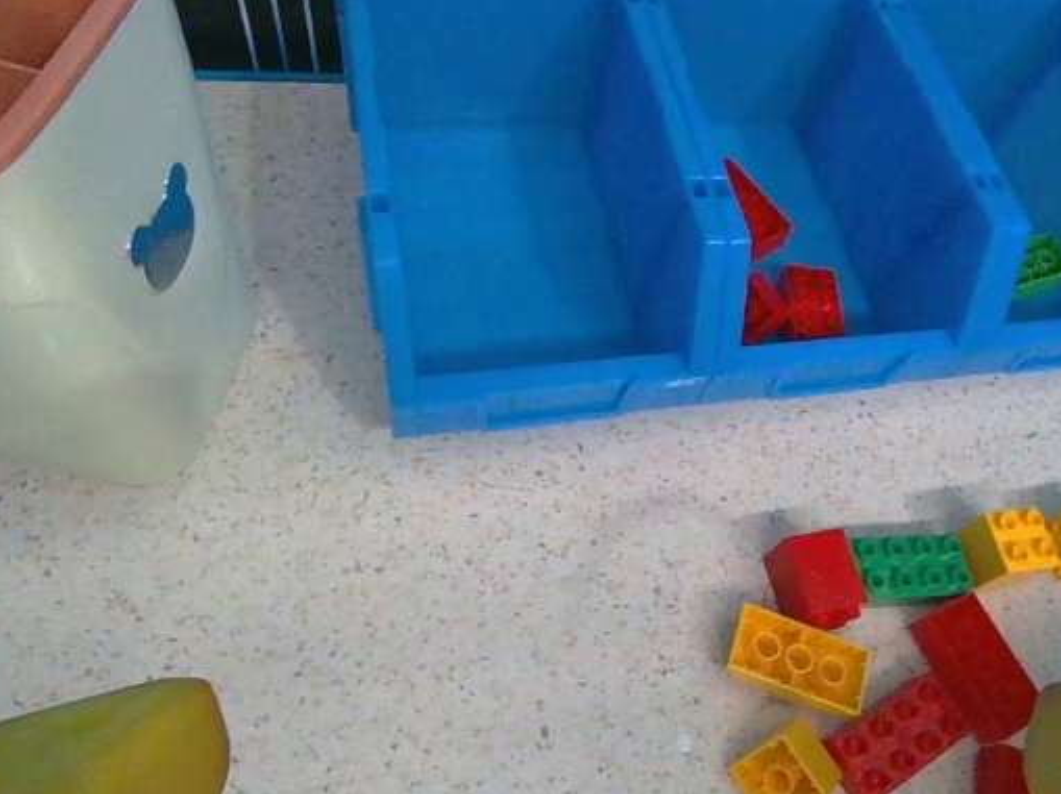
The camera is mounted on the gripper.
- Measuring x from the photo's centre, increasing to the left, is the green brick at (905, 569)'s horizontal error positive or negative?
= negative
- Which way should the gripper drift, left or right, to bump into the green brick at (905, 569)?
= right
